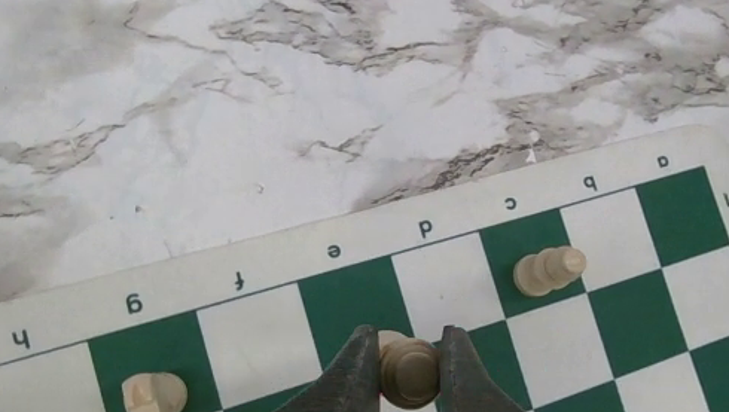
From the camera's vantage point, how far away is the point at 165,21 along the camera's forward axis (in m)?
0.266

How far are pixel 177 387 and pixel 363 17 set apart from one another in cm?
16.2

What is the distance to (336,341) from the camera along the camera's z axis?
0.791 feet

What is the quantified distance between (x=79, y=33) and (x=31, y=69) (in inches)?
0.85

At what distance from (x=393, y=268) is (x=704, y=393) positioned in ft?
0.465

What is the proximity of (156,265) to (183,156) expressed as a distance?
1.66 inches

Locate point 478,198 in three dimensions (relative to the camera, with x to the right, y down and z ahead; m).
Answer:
(0.047, -0.003, 0.260)

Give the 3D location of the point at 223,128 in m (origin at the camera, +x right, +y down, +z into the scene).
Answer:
(-0.053, -0.029, 0.258)

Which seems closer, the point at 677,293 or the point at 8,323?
the point at 8,323

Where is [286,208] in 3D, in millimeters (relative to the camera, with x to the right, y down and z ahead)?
(-29, 2, 252)

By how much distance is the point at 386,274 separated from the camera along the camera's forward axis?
249mm

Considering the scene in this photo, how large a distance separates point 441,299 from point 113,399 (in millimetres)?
122

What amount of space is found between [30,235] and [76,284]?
0.078 feet

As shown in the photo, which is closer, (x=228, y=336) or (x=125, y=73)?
(x=228, y=336)

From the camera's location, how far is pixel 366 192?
0.844ft

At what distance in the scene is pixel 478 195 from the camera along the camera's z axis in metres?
0.261

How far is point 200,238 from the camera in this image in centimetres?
24.6

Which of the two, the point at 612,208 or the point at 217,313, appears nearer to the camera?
the point at 217,313

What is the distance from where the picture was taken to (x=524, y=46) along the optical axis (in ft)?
0.920

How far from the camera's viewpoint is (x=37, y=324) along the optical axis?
0.763ft

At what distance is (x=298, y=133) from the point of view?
260mm
